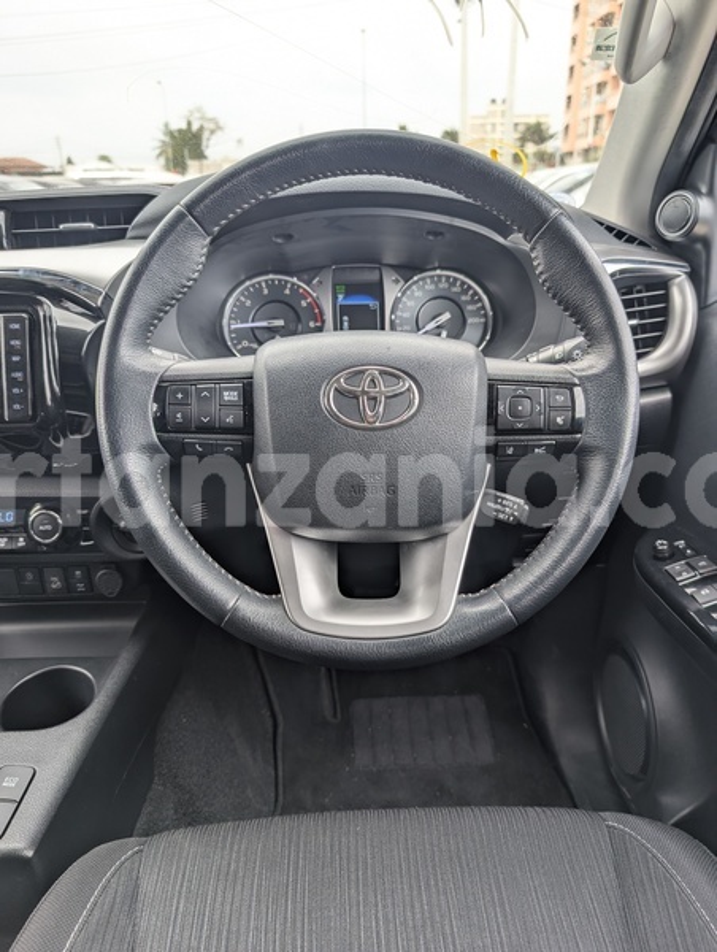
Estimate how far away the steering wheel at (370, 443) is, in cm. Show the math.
Edges: (94, 399), (639, 399)
Real span: about 40.5 cm
Span in the image = 639 - 94 = 545 px
Focal length: about 660 px
Distance from the camera = focal length * real span / span in the image = 660 * 40.5 / 545 = 49.0 cm
